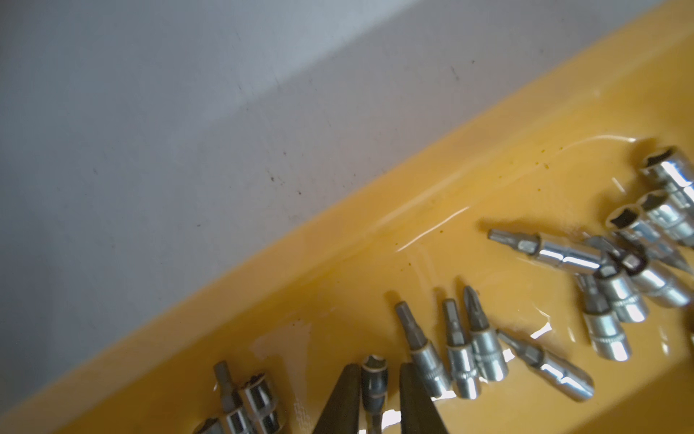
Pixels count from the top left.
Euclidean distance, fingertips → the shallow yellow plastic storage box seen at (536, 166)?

104 millimeters

